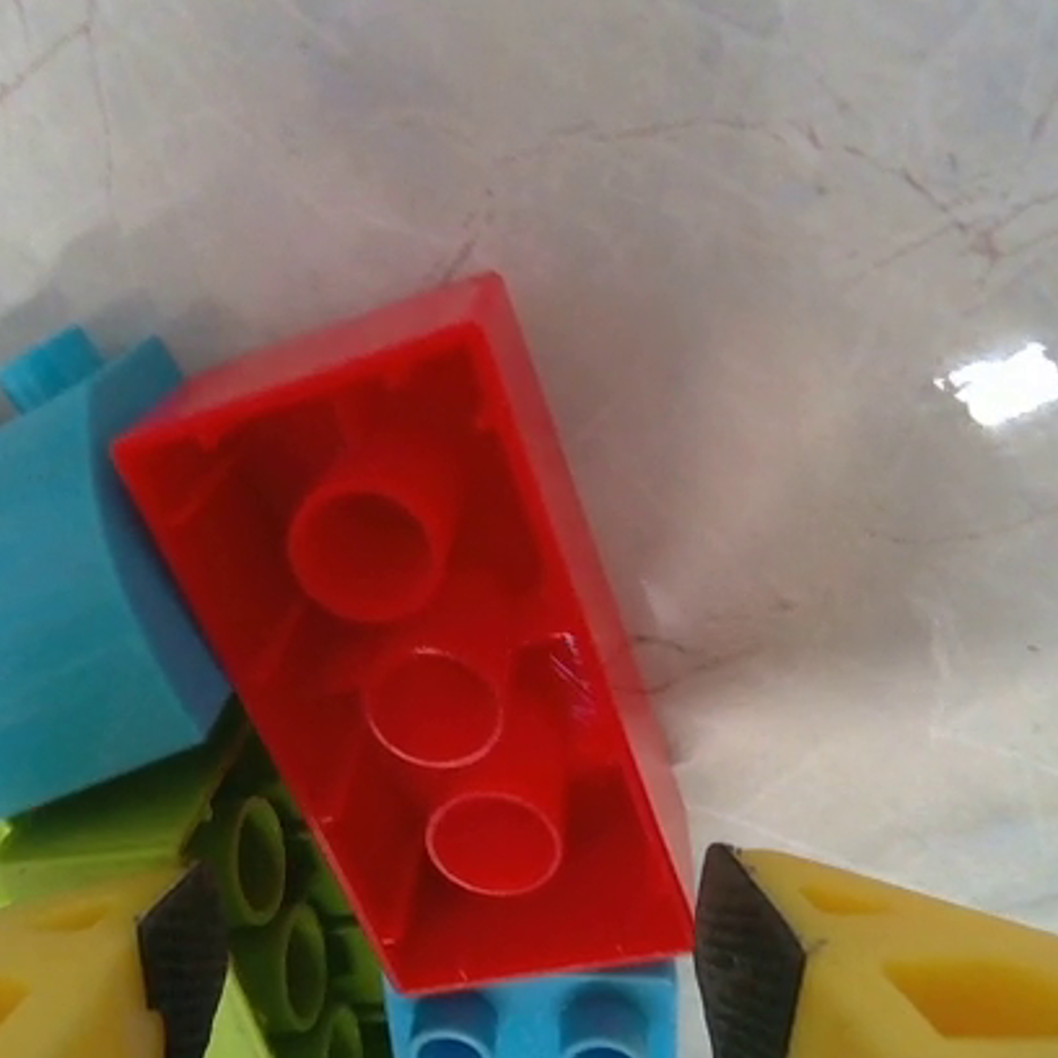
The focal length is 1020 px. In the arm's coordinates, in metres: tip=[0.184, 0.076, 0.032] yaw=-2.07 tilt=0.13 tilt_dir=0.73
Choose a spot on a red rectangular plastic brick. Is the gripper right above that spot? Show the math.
Red rectangular plastic brick: at (408, 670)
Spot straight below the gripper: (455, 869)
Offset right in the image ~ -0.004 m
Offset up in the image ~ 0.023 m
Image right, in the arm's axes = (cos(yaw), sin(yaw)) = (cos(-2.07), sin(-2.07)) = (-0.479, -0.878)
Image up, in the arm's axes = (-sin(yaw), cos(yaw)) = (0.878, -0.479)
Move = offset right * image right + offset up * image up = -0.004 * (-0.479, -0.878) + 0.023 * (0.878, -0.479) = (0.022, -0.008) m
Goal = tip + move = (0.184, 0.076) + (0.022, -0.008) = (0.206, 0.068) m
Distance to move = sqrt(0.022**2 + (-0.008)**2) = 0.023 m
Lined up (within 0.02 m)? 0.023 >= 0.02, so no
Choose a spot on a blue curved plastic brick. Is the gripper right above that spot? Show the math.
Blue curved plastic brick: at (3, 621)
Spot straight below the gripper: (455, 869)
Offset right in the image ~ -0.037 m
Offset up in the image ~ 0.029 m
Image right, in the arm's axes = (cos(yaw), sin(yaw)) = (cos(-2.07), sin(-2.07)) = (-0.479, -0.878)
Image up, in the arm's axes = (-sin(yaw), cos(yaw)) = (0.878, -0.479)
Move = offset right * image right + offset up * image up = -0.037 * (-0.479, -0.878) + 0.029 * (0.878, -0.479) = (0.043, 0.019) m
Goal = tip + move = (0.184, 0.076) + (0.043, 0.019) = (0.227, 0.095) m
Distance to move = sqrt(0.043**2 + 0.019**2) = 0.047 m
Lined up (within 0.02 m)? 0.047 >= 0.02, so no
